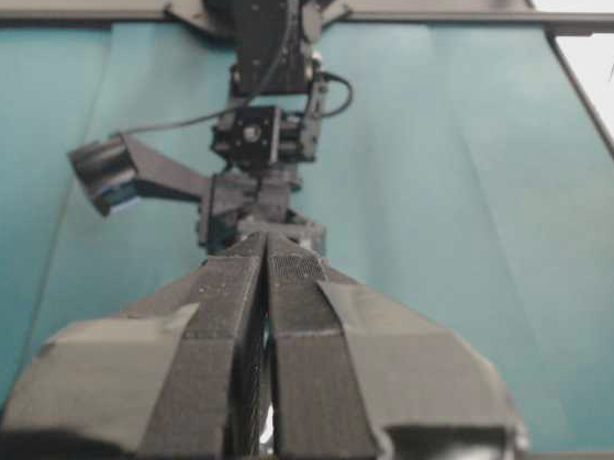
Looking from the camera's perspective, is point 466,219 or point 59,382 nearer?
point 59,382

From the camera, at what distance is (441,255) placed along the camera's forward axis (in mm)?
431

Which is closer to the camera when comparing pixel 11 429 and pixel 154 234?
pixel 11 429

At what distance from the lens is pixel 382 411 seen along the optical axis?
0.213ft

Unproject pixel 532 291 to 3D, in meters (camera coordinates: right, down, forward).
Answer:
(0.135, 0.037, 0.423)

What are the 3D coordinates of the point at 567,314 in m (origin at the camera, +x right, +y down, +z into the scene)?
(0.151, 0.049, 0.411)

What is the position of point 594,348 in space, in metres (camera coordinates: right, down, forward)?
(0.160, 0.066, 0.395)

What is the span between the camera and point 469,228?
448 millimetres

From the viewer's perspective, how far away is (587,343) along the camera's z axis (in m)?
0.397

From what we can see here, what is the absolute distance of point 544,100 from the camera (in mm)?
558

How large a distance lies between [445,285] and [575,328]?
76 millimetres

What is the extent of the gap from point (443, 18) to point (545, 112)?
0.417 ft

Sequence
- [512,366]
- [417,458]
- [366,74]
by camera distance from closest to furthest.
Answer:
[417,458]
[512,366]
[366,74]

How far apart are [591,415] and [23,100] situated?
0.443 metres

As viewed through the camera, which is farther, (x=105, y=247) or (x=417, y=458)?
(x=105, y=247)

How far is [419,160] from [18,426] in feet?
1.477

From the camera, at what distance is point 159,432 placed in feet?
0.202

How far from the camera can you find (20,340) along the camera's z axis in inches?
14.72

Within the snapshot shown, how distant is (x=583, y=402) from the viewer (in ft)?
1.209

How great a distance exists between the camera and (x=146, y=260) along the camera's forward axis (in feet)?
1.373

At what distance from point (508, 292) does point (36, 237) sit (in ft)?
0.941

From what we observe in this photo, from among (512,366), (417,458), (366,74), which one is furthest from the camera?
(366,74)

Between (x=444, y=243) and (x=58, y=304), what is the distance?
233 millimetres
